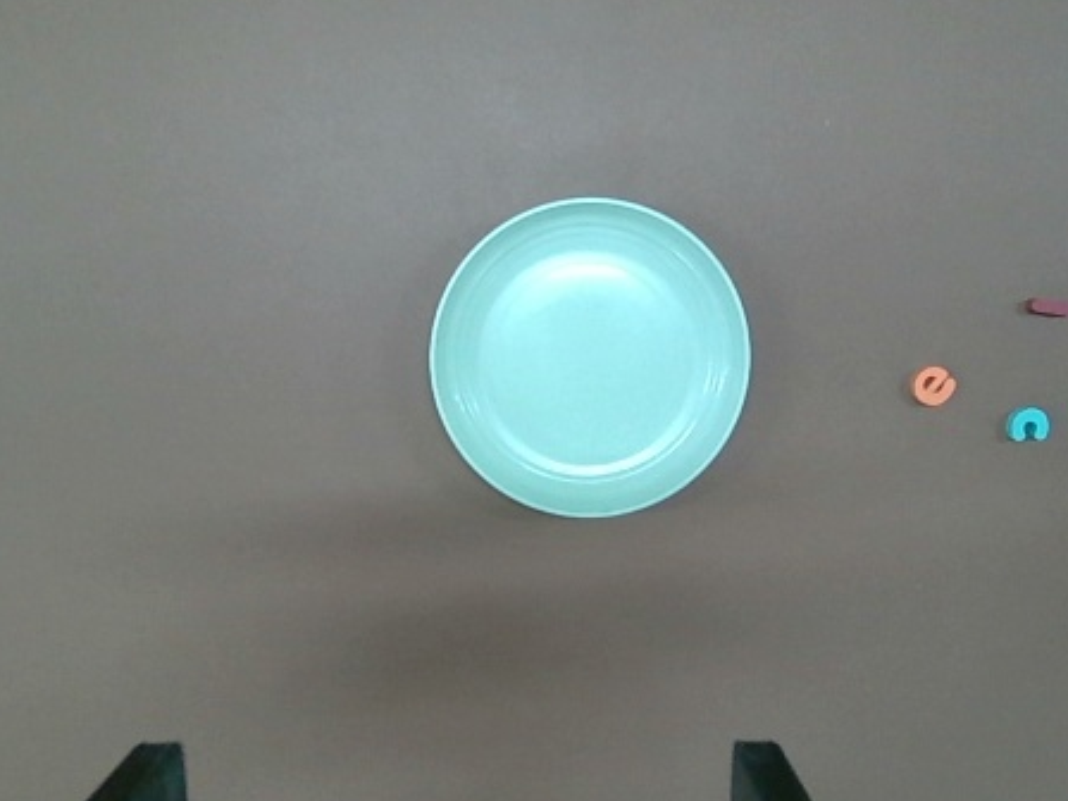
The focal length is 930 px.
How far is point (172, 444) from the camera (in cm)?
59.6
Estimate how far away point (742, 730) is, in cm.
63.0
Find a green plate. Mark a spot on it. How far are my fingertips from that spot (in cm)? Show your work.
Where the fingertips would meet: pixel (461, 762), depth ≈ 16.4 cm
Green plate: pixel (590, 358), depth ≈ 59.1 cm
Forward = object depth − fingertip depth = 59.1 − 16.4 = 42.7 cm
Right of the fingertips ≈ 5.5 cm
Down from the fingertips ≈ -9.7 cm
Distance = √(forward² + right² + down²) = √(42.7² + 5.5² + (-9.7)²) = 44.1 cm
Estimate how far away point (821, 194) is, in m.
0.583
